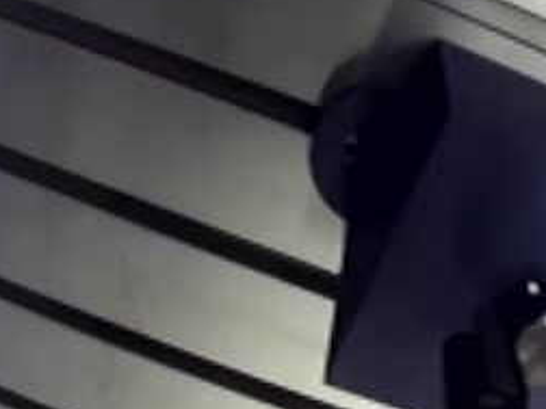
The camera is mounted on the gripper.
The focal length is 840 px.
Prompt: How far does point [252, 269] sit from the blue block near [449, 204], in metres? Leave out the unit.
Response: 0.110

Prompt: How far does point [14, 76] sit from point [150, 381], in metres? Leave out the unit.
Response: 0.119

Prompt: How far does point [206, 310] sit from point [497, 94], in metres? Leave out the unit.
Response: 0.130

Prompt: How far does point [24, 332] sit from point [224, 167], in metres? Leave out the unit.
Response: 0.104

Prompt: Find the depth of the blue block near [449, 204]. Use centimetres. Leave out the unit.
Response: 17.1

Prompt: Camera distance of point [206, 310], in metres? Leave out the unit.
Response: 0.279

